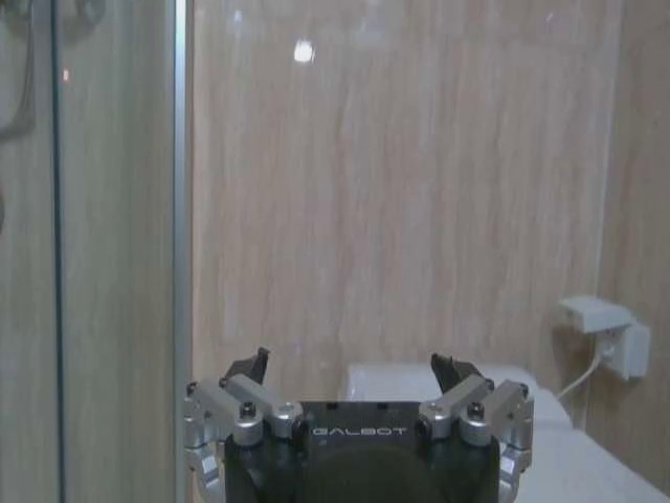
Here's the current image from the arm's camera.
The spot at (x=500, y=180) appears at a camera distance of 86.9 centimetres.
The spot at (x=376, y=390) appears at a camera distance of 68.0 centimetres.
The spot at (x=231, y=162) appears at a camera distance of 81.5 centimetres.
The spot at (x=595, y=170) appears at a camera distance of 88.8 centimetres.
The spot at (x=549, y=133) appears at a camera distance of 87.0 centimetres.
